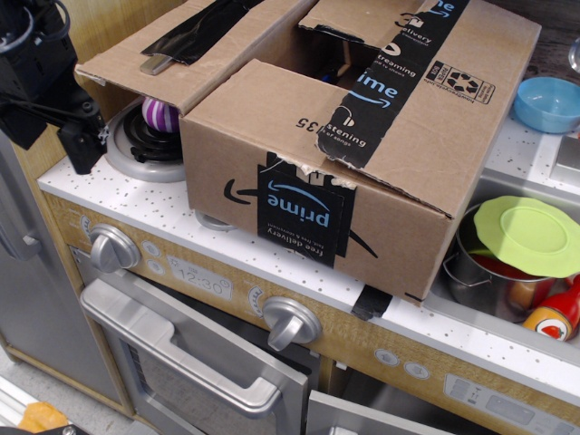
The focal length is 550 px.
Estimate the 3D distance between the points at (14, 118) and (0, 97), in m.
0.02
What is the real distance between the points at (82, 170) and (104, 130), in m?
0.04
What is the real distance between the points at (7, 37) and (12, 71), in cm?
2.1
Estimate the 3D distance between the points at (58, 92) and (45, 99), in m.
0.008
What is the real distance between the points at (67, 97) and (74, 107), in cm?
1.0
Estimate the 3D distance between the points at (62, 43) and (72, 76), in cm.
2.0
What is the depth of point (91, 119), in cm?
33.9
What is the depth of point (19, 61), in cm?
31.2
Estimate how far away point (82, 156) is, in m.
0.36
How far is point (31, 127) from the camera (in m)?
0.40
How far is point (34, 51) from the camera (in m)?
0.32
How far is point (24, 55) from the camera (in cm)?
31.4
